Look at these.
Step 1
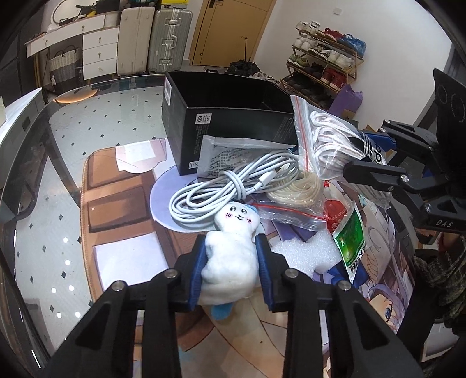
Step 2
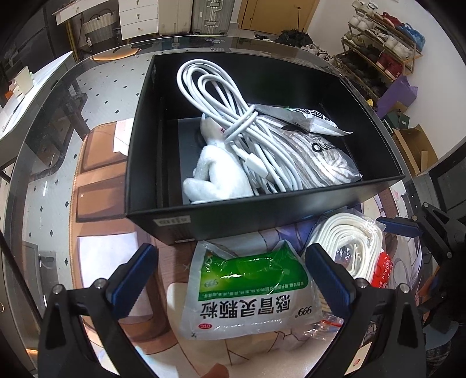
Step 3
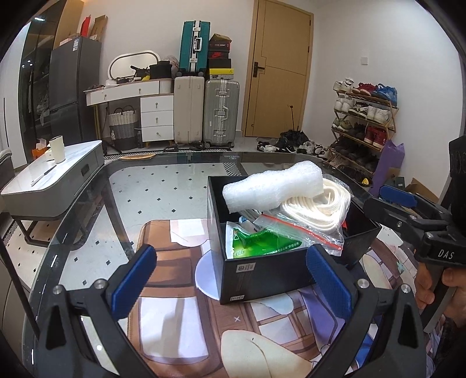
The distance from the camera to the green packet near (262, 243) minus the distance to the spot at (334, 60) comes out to -1.293m.
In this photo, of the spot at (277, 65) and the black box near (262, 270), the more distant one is the spot at (277, 65).
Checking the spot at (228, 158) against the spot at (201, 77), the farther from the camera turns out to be the spot at (201, 77).
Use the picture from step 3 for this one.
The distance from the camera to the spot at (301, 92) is 2.120m.
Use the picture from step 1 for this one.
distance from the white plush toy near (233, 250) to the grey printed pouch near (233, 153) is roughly 0.078m
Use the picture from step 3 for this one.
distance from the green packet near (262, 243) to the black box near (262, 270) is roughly 0.038m
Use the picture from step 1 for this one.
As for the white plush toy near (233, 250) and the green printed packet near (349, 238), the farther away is the green printed packet.
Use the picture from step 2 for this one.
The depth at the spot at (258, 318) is 0.079m.
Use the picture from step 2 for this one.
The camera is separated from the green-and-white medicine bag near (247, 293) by 0.085m.
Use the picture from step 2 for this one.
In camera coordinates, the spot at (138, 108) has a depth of 0.067m.
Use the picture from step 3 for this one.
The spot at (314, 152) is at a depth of 1.896m.
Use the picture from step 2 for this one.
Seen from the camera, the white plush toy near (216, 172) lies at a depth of 0.109m.
